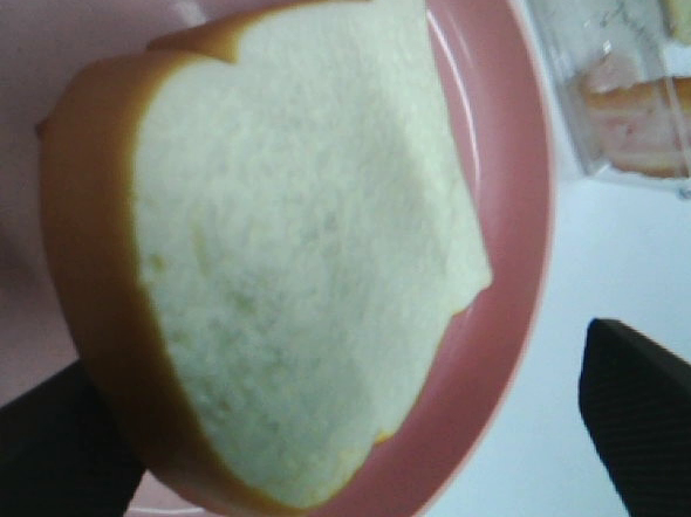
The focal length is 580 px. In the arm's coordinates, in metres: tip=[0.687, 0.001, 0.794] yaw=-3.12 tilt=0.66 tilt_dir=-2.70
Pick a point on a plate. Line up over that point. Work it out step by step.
Plate: at (74, 11)
Going straight down, the gripper lands at: (248, 298)
Offset right in the picture ≈ -0.043 m
Offset up in the picture ≈ 0.075 m
Picture right, in the arm's axes = (cos(yaw), sin(yaw)) = (cos(-3.12), sin(-3.12)) = (-1.000, -0.022)
Picture up, in the arm's axes = (-sin(yaw), cos(yaw)) = (0.022, -1.000)
Move = offset right * picture right + offset up * picture up = -0.043 * (-1.000, -0.022) + 0.075 * (0.022, -1.000) = (0.045, -0.074) m
Target = tip + move = (0.687, 0.001) + (0.045, -0.074) = (0.732, -0.073) m
Distance to move = sqrt(0.045^2 + (-0.074)^2) = 0.087 m
Lined up before the move (within 0.02 m)? 0.087 >= 0.02, so no
